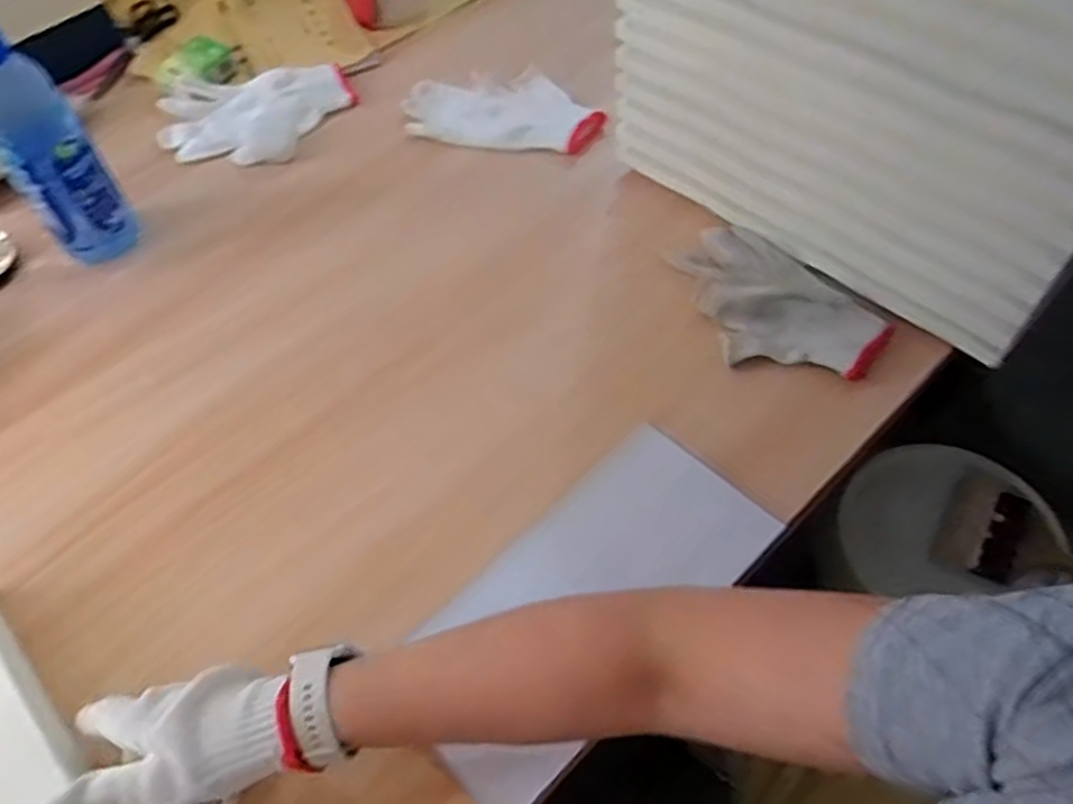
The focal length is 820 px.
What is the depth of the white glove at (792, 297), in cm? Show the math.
Edge pixels: (674, 255), (863, 377)
Actual size ~ 18.4 cm
Size in the image = sqrt((863 - 674)**2 + (377 - 255)**2) = 225 px
Distance from the camera = focal length * actual size / size in the image = 820 * 18.4 / 225 = 67.1 cm
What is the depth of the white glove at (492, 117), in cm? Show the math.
Edge pixels: (401, 103), (606, 116)
Actual size ~ 21.1 cm
Size in the image = sqrt((606 - 401)**2 + (116 - 103)**2) = 205 px
Distance from the camera = focal length * actual size / size in the image = 820 * 21.1 / 205 = 84.4 cm
